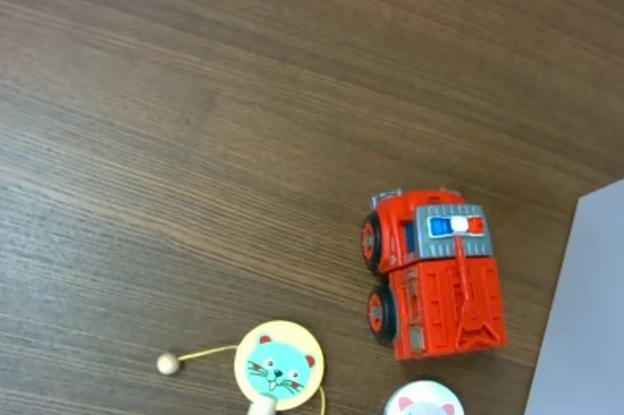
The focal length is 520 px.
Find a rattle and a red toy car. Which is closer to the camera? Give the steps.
Rattle: pixel (279, 355), depth: about 28.9 cm
Red toy car: pixel (426, 243), depth: about 25.8 cm
Compare the depths: 25.8 < 28.9
Closer to the camera: red toy car
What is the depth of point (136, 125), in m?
0.301
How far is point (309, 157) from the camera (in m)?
0.323
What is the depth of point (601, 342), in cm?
28.2
